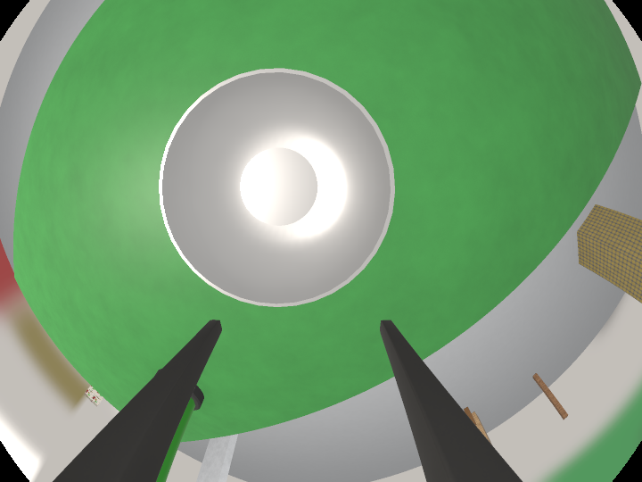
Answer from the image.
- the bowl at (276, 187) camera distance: 188 mm
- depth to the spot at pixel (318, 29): 146 mm
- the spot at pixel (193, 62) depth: 152 mm
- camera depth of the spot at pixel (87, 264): 218 mm
